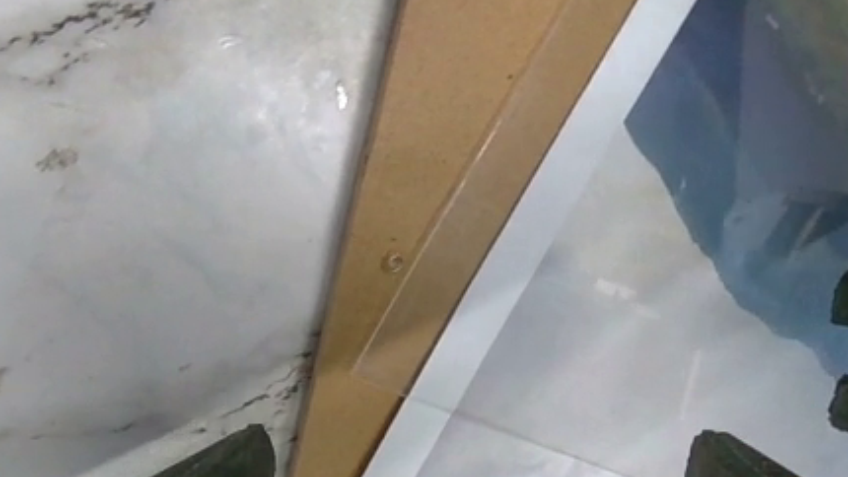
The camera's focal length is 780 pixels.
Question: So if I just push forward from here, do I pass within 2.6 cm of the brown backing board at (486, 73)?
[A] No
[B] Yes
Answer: A

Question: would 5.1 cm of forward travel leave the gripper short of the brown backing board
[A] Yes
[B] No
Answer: A

